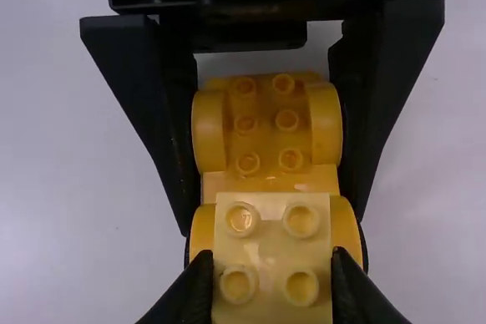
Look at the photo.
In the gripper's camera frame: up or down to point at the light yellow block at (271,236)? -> Up
